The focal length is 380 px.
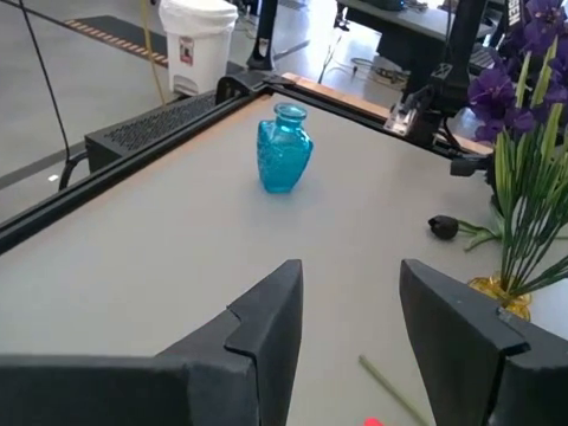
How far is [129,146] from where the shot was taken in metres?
1.101

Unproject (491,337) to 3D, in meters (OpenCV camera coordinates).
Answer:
(0.034, 0.021, 0.060)

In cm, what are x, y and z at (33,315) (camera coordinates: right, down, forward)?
(-22.8, 9.4, 37.0)

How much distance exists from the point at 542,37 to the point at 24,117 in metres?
2.439

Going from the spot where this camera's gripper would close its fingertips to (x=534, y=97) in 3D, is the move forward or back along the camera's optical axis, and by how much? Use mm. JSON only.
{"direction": "forward", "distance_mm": 176}

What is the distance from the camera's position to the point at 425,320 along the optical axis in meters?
0.086

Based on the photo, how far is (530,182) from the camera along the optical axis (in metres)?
0.319

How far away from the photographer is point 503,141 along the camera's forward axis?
1.014 feet

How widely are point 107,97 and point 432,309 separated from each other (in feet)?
8.945

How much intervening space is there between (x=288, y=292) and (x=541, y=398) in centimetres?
4.8

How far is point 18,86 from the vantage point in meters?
2.339

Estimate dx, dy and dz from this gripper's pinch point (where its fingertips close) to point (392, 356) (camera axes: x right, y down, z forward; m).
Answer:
(0.097, 0.136, 0.296)

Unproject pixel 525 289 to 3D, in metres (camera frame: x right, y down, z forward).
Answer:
(0.238, 0.075, 0.354)

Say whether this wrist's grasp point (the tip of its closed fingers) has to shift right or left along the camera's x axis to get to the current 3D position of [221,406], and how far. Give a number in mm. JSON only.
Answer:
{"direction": "left", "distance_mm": 27}

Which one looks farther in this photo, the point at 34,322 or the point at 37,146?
the point at 37,146

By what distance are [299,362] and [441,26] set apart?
1341 millimetres

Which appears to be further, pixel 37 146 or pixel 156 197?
pixel 37 146

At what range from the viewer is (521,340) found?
5.8 centimetres

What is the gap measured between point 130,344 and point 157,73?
2.849 m

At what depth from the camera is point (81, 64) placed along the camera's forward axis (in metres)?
2.744

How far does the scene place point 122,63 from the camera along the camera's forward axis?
2.889m

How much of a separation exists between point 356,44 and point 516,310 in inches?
165.85

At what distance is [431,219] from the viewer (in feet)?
1.909

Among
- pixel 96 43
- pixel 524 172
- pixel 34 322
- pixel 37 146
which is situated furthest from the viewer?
pixel 96 43

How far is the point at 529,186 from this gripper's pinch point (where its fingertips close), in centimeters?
29.5

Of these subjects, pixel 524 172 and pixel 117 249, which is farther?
pixel 117 249

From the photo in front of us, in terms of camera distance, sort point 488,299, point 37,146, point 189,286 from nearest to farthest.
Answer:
1. point 488,299
2. point 189,286
3. point 37,146
